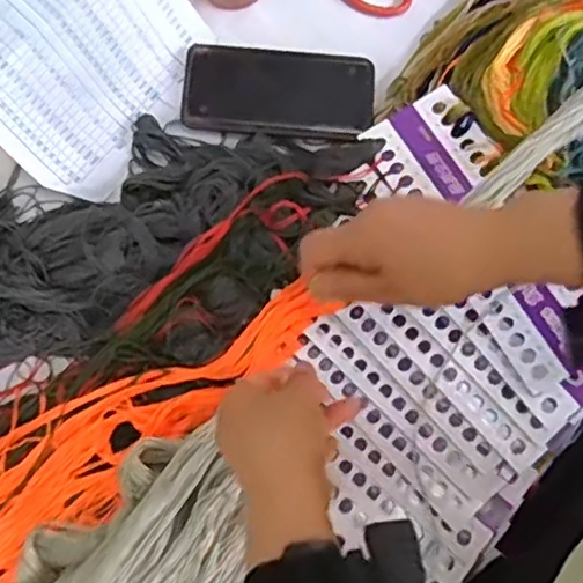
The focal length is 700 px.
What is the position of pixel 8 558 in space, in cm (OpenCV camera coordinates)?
(-20.7, 19.3, 51.8)

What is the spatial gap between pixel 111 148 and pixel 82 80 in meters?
0.06

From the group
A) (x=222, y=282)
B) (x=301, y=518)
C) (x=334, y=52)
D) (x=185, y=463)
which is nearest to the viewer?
(x=301, y=518)

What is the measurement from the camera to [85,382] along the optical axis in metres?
0.56

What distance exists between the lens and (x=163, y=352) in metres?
0.56

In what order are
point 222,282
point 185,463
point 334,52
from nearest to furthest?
point 185,463 → point 222,282 → point 334,52

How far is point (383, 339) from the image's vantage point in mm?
556

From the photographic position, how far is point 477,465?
53.2cm

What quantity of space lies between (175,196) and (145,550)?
0.27 meters

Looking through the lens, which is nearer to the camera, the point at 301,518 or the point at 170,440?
the point at 301,518

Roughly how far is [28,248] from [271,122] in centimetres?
23.2

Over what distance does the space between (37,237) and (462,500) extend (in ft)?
1.27

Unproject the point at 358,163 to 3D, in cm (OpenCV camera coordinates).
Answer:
(5.4, -10.6, 57.9)

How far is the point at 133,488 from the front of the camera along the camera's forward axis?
1.665ft

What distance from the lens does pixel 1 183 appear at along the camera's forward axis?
587 mm

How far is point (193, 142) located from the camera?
1.957 feet

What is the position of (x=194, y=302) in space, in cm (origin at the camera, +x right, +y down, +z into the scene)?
(-7.7, 0.8, 55.7)

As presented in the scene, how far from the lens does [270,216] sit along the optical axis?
0.56 meters

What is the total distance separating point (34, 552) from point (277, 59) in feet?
1.45

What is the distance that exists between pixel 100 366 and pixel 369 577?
0.27 m

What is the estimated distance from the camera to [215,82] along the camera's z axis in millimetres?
606

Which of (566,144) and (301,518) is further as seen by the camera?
(566,144)

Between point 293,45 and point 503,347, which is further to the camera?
point 293,45
